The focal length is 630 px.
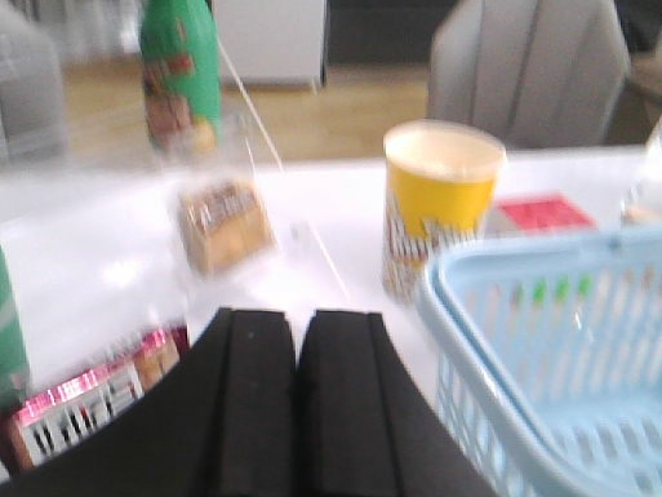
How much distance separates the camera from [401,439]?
8.1cm

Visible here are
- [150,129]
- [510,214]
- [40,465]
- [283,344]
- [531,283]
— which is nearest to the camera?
[40,465]

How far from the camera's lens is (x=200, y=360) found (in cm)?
9.4

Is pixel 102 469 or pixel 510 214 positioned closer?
pixel 102 469

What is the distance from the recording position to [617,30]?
157.9 centimetres

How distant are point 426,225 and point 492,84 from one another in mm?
1275

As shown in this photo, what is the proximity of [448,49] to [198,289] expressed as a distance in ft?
4.389

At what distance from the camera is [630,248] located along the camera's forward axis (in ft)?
1.639

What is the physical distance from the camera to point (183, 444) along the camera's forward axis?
0.075 metres

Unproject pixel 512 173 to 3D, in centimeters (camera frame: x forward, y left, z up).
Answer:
(97.7, -27.7, 11.5)

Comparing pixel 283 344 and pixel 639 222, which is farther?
pixel 639 222

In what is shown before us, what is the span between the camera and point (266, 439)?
8.1cm

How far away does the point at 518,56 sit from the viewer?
1.738 m

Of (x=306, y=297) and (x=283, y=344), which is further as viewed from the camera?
(x=306, y=297)

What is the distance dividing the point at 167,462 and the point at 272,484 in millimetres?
12

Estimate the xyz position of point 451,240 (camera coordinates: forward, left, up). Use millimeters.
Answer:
(634, -119, 8)

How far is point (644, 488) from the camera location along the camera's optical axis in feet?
1.696

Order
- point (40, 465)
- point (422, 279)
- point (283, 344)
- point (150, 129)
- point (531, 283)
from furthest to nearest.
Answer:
point (150, 129) → point (531, 283) → point (422, 279) → point (283, 344) → point (40, 465)

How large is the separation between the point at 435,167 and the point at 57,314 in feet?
1.392

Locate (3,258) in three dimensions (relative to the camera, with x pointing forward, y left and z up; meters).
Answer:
(0.382, 0.201, -0.006)

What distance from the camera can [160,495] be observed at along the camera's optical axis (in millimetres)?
67

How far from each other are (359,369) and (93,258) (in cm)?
70.7

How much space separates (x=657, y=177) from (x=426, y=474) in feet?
2.632
